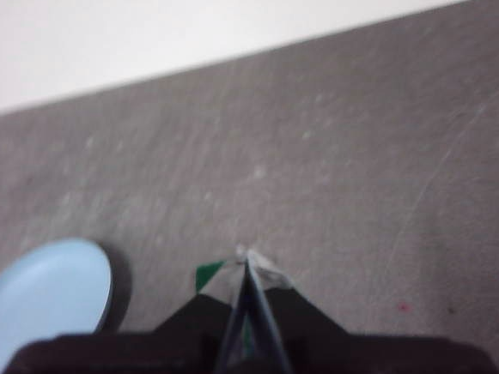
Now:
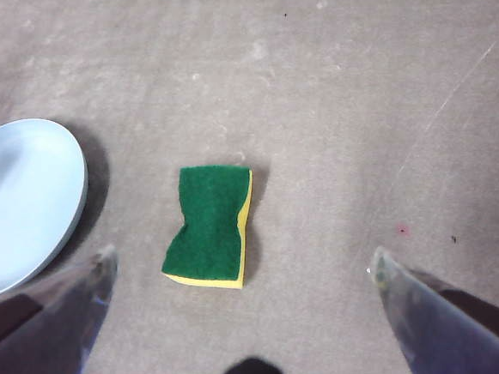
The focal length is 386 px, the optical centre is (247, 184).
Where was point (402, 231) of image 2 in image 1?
[402, 308]
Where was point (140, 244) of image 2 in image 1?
hidden
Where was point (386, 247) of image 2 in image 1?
[390, 324]
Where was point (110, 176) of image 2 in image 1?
[133, 284]
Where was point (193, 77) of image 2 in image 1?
[206, 196]
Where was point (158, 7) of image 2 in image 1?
[176, 148]
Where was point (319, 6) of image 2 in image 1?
[305, 136]
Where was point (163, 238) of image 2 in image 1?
hidden
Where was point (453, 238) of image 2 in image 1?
[450, 309]
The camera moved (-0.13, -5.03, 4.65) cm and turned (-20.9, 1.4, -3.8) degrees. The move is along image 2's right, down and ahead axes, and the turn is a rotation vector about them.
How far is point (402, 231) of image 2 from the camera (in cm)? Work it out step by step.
Same point in image 1: (402, 308)
Lens distortion: small
With the camera's turn undone = (402, 308) rotated by (20.9, -1.4, 3.8) degrees = (380, 172)
Disparity in y = 172 - 231 = -59 px
Pixels from centre = 172 - 184 = -12 px
Depth = (focal length × move down - pixels from centre × move ahead) / disparity = (386 × (-5.03) - (-12) × 4.65) / (-59) = (-1941.58 - (-55.8)) / (-59) = -1885.78 / (-59) = 32.0 cm
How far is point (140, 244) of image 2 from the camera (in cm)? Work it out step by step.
Same point in image 1: hidden, so can't triangulate
Estimated depth ≈ 36.9 cm
